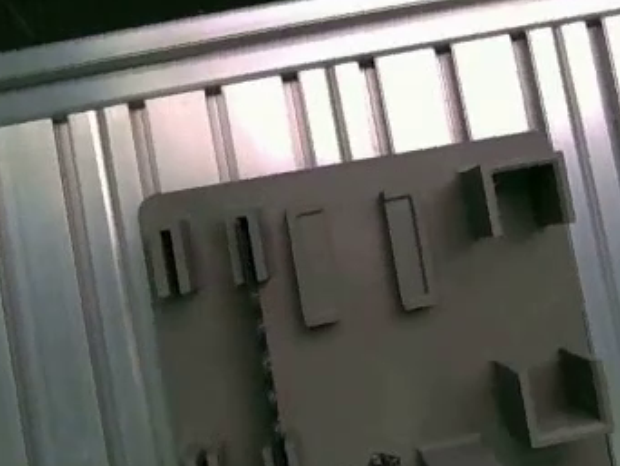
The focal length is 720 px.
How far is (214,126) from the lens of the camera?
1.201 ft

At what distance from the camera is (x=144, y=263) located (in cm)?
35.9

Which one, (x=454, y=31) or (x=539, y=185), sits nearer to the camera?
(x=539, y=185)

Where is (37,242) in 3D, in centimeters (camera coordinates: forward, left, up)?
(36.0, 13.7, -0.4)

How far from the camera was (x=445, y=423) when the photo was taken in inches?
13.99

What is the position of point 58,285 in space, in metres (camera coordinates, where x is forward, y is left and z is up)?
(0.359, 0.126, -0.026)

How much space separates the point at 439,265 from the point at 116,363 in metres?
0.167

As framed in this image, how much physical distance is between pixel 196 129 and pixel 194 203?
3.9 cm

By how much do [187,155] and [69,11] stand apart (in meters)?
0.946

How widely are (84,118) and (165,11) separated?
2.897 feet

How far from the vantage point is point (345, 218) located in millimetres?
354

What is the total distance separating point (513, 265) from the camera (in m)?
0.357

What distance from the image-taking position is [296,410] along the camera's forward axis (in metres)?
0.355

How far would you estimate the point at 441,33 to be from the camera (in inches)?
14.32

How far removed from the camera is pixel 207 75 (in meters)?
0.362

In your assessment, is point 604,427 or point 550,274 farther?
point 550,274

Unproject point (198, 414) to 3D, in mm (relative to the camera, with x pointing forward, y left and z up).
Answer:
(354, 55, -88)

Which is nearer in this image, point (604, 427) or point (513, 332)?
point (604, 427)

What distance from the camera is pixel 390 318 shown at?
0.355 m

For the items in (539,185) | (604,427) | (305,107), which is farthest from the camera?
(305,107)

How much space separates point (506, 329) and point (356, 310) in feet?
0.245

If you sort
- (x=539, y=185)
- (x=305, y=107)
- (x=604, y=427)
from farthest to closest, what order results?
1. (x=305, y=107)
2. (x=539, y=185)
3. (x=604, y=427)

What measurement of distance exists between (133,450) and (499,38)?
0.278m
